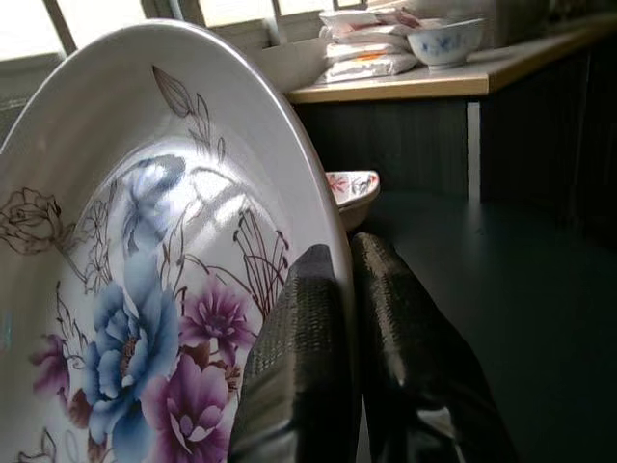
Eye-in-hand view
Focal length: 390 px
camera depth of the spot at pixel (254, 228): 0.119 m.
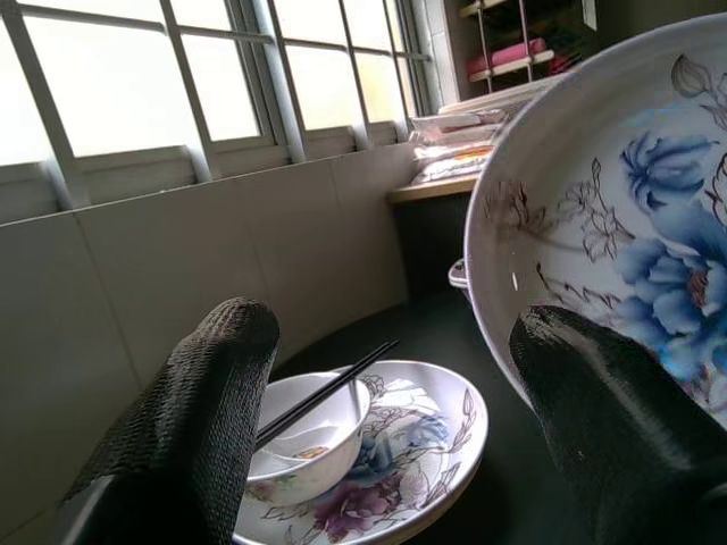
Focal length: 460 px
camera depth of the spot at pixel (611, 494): 0.067 m.
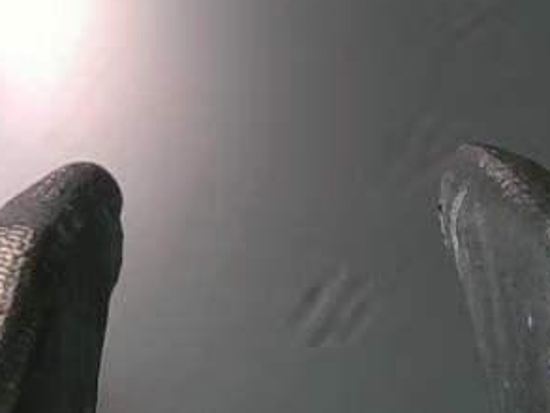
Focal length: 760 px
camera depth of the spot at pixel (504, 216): 0.087 m.
